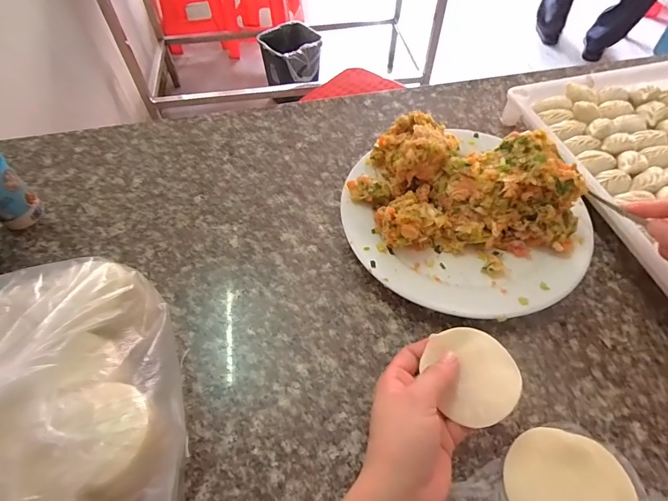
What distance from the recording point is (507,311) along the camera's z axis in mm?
353

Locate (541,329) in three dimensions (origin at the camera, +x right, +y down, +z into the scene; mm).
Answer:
(191, 73, 370)

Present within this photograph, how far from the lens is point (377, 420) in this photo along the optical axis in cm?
27.0

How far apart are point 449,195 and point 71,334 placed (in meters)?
0.34

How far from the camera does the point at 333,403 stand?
0.33 meters

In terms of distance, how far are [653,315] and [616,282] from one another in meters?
0.04

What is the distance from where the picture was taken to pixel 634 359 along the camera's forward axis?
0.35 meters

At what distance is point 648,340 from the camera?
0.36 metres

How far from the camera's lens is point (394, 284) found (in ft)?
1.22

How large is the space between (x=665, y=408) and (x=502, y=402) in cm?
15.9

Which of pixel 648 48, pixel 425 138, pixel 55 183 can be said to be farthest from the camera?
pixel 648 48

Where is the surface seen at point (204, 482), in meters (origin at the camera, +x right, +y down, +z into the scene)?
(-0.103, 0.183, 0.298)

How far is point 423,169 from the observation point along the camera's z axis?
0.39m

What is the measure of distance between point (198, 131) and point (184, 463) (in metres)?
0.41

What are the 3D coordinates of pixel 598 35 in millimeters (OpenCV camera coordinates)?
(1216, -994, 1856)

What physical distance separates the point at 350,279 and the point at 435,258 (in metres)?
0.09

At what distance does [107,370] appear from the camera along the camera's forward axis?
0.28 m

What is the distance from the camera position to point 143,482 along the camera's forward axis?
0.24 meters

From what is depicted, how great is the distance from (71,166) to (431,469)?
0.54 meters

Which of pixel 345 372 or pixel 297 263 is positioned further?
pixel 297 263

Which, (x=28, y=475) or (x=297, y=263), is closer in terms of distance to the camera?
(x=28, y=475)

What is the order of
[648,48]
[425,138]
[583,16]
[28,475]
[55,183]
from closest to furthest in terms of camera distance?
[28,475], [425,138], [55,183], [648,48], [583,16]

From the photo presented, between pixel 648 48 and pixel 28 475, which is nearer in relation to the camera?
pixel 28 475
